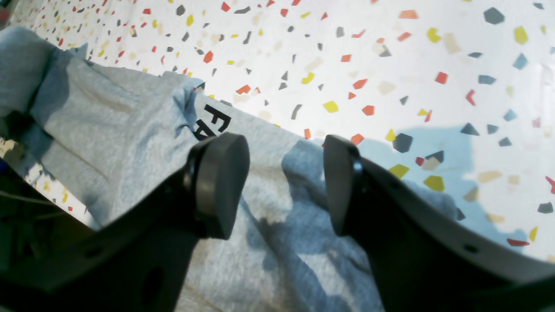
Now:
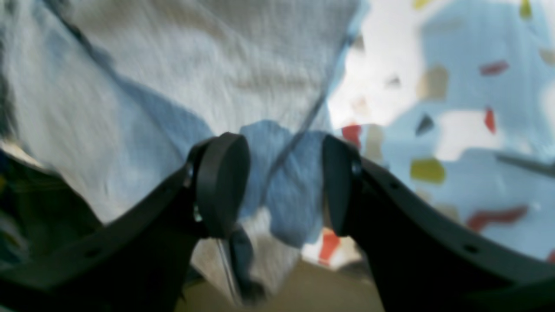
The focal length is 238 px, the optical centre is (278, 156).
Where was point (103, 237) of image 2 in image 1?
on the gripper
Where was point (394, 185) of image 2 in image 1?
on the gripper
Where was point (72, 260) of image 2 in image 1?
on the gripper
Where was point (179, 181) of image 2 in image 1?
on the gripper
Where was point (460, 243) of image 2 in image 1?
on the gripper
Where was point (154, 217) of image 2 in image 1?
on the gripper
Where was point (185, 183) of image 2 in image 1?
on the gripper
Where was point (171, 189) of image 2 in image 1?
on the gripper
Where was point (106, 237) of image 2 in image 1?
on the gripper
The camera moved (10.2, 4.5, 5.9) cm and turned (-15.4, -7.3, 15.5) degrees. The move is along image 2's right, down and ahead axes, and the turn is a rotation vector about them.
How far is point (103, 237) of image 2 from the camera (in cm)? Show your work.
Match in image 1: it moves with the camera, so can't triangulate
Estimated depth ≈ 5.9 cm
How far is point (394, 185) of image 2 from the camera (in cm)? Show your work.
Match in image 1: it moves with the camera, so can't triangulate
Estimated depth ≈ 7.6 cm
